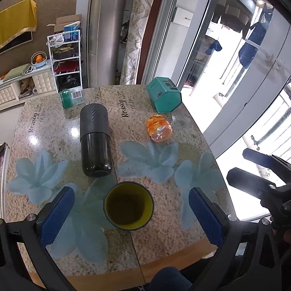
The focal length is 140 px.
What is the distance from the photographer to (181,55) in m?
0.82

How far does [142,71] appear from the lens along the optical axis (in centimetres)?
142.4

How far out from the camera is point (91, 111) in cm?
31.1

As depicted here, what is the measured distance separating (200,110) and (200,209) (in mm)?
2022

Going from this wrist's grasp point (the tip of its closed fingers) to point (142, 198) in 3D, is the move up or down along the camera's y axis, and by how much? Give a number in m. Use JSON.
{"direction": "down", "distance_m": 0.054}

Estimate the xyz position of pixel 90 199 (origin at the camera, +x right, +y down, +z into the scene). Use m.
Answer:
(-0.124, 0.123, 0.277)

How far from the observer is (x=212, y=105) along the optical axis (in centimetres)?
206.6

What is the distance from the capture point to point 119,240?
243 millimetres

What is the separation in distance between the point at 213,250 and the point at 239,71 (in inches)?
102.00

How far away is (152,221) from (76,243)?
18.1 cm

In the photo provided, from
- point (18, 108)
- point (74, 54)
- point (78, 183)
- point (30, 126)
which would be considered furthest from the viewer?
point (18, 108)

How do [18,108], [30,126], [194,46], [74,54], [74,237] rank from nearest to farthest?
[74,237], [30,126], [194,46], [74,54], [18,108]

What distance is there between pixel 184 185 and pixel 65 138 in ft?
1.17

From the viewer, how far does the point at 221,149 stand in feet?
2.27

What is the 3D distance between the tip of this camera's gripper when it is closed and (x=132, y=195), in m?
0.13

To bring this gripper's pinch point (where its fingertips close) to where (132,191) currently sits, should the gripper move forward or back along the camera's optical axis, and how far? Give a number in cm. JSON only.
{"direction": "forward", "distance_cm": 10.4}

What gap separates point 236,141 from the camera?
23.42 inches

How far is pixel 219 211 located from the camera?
7.4 centimetres

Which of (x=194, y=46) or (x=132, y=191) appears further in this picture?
(x=194, y=46)

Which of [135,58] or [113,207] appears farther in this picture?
[135,58]

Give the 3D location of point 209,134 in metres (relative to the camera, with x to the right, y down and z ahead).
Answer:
(0.385, -0.063, 0.761)

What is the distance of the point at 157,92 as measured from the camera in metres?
0.42

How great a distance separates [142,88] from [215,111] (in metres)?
1.89

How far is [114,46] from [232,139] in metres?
1.37

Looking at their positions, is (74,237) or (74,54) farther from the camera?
(74,54)

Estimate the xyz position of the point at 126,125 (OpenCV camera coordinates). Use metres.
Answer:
(-0.057, -0.061, 0.414)

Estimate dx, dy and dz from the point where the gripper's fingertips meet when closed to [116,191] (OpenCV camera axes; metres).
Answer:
(-0.036, 0.038, 0.086)
